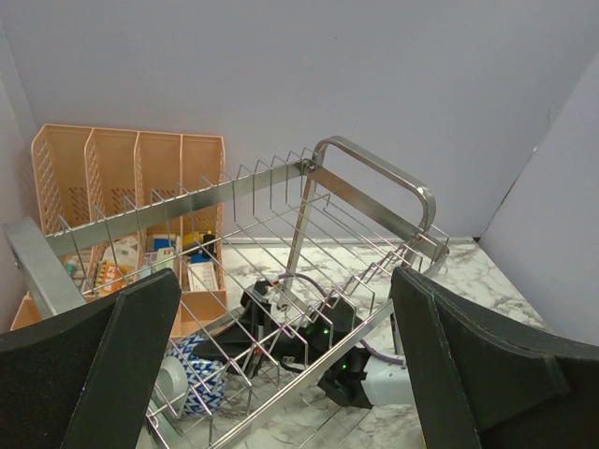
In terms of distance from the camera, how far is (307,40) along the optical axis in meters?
0.695

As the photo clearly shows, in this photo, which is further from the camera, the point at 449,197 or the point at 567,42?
the point at 449,197

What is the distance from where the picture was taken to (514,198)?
105.9 centimetres

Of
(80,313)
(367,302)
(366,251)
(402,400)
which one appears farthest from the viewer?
(366,251)

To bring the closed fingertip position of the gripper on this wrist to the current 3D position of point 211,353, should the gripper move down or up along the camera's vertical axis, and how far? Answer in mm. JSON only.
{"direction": "down", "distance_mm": 150}

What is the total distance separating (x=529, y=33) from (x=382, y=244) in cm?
60.1

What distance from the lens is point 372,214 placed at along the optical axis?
50.3 centimetres

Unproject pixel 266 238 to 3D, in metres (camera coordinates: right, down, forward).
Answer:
(-0.096, 0.025, 0.971)

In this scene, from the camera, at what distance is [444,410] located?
9.7 centimetres

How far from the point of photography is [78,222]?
81.2 centimetres

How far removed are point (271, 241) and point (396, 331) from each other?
0.482m

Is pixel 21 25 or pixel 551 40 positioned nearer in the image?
pixel 21 25

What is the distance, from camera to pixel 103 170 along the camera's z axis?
2.456ft

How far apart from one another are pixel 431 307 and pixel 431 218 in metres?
0.373

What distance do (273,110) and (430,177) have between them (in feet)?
1.534

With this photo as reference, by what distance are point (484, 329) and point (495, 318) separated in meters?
0.010

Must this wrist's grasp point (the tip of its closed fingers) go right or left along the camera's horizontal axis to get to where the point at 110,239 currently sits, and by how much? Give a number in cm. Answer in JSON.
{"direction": "left", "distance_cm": 17.5}

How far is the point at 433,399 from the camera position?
0.344 ft

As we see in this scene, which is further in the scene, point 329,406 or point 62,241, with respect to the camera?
point 329,406

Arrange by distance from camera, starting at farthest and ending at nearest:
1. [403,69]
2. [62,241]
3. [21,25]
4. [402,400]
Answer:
[403,69] → [21,25] → [402,400] → [62,241]

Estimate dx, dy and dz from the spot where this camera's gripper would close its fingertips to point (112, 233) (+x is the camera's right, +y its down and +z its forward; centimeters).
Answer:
(-18.7, -1.5, 22.4)

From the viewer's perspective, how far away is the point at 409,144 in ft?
2.940

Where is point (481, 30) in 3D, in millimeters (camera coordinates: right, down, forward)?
(371, -414, 753)

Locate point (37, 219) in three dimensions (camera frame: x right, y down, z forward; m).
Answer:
(-0.525, -0.020, 0.718)

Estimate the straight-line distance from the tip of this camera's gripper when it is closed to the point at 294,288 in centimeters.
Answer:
70.7

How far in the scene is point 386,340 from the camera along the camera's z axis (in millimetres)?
776

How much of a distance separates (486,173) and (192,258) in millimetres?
811
